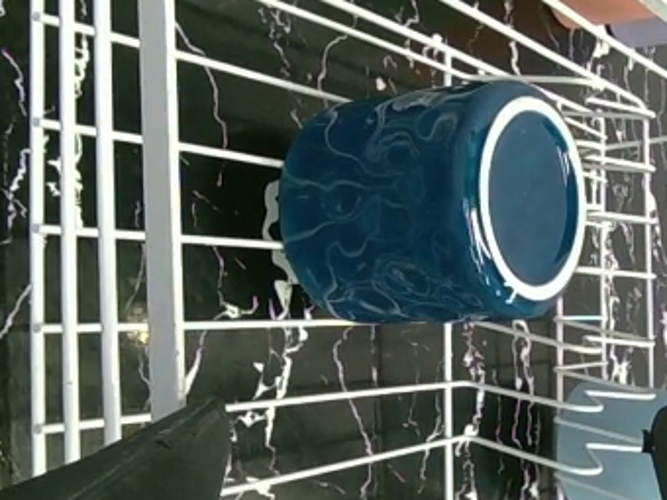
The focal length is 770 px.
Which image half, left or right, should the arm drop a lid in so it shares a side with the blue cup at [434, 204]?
Right.

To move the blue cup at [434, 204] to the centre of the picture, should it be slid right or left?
Left.

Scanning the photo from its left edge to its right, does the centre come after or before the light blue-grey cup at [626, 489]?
Before.

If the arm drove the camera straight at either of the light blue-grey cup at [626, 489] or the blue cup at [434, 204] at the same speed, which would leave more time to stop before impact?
The light blue-grey cup.

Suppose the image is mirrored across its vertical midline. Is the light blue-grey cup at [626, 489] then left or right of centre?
Left.

